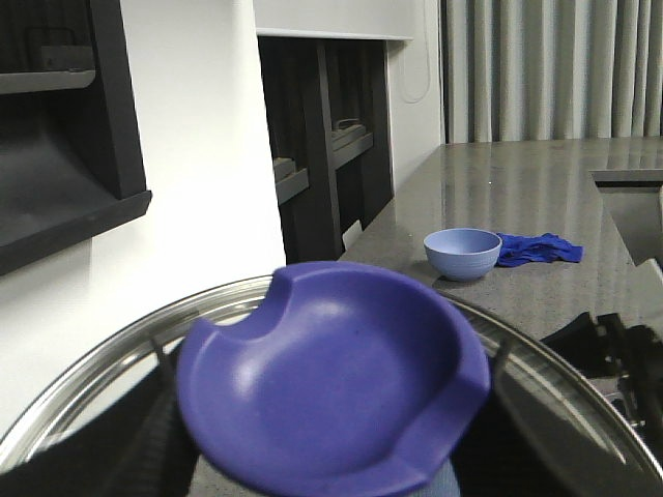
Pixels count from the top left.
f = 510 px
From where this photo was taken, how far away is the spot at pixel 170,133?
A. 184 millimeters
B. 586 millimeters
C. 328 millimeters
B. 586 millimeters
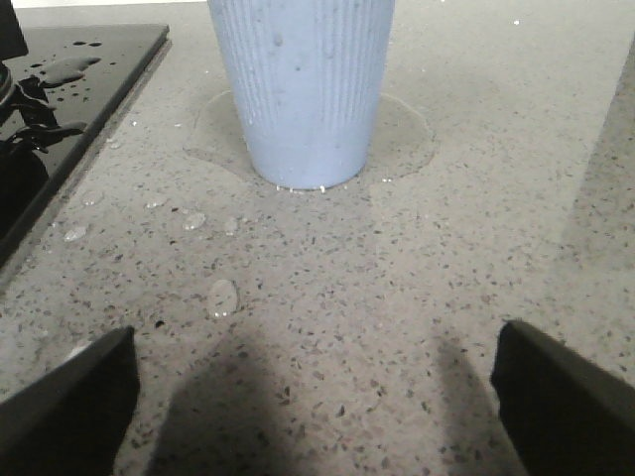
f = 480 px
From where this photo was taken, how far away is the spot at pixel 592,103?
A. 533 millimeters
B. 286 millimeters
B. 286 millimeters
